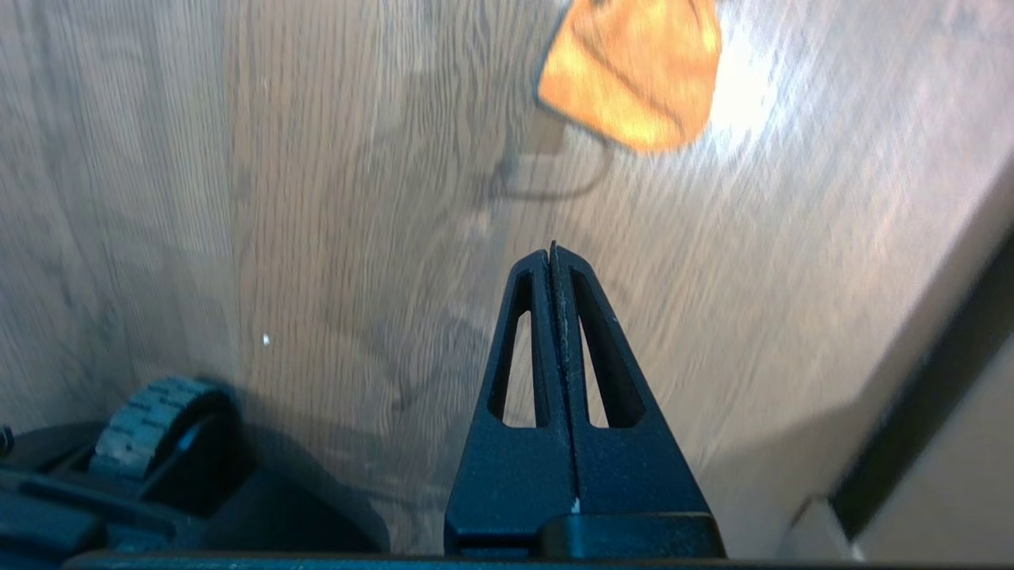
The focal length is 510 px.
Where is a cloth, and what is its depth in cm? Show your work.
Position in the image: (634, 72)
Edges: (540, 76), (716, 76)
Size in pixels = 716 - 540 = 176 px
Real size: about 12.7 cm
Depth = focal length * real size / size in pixels = 510 * 12.7 / 176 = 36.8 cm
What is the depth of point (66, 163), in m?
0.471
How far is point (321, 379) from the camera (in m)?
0.536
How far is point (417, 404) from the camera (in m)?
0.532
